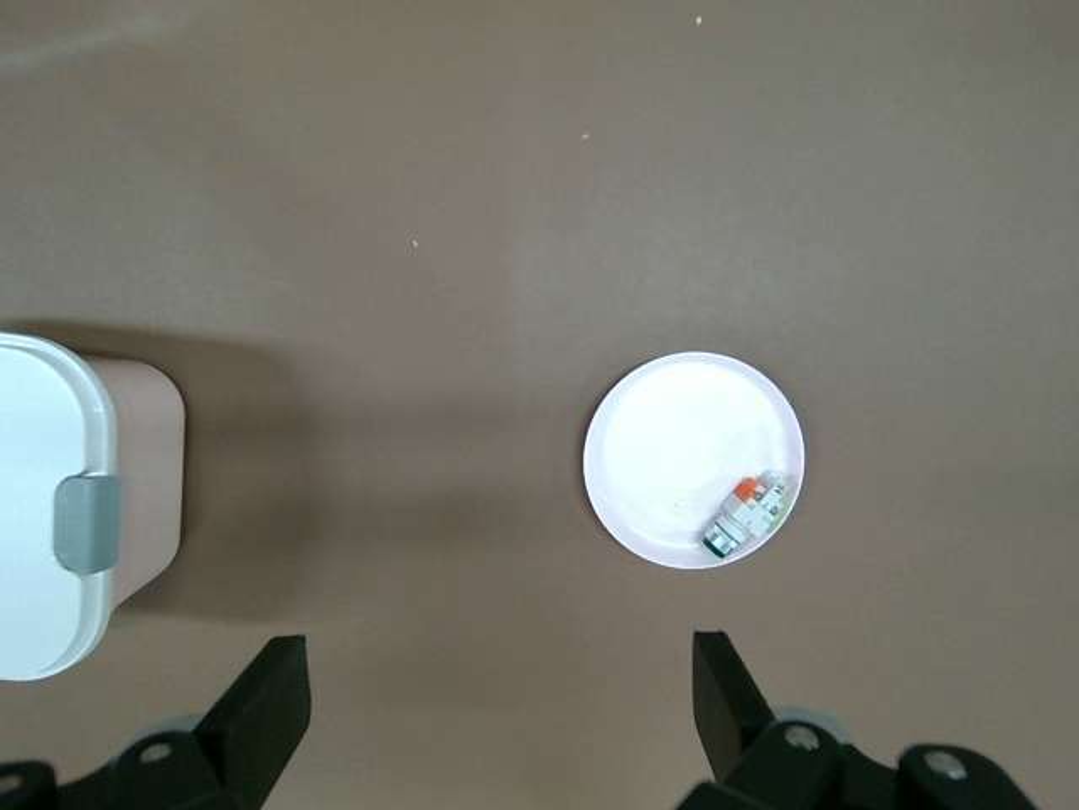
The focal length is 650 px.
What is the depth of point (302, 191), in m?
0.55
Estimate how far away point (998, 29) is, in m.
0.52
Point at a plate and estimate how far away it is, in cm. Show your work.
Pixel: (695, 422)
Edge pixels: (584, 460), (803, 460)
Apparent size = 803 - 584 = 219 px
Physical size: about 18.4 cm
Depth = focal length * physical size / apparent size = 650 * 18.4 / 219 = 54.6 cm
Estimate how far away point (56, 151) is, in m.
0.56
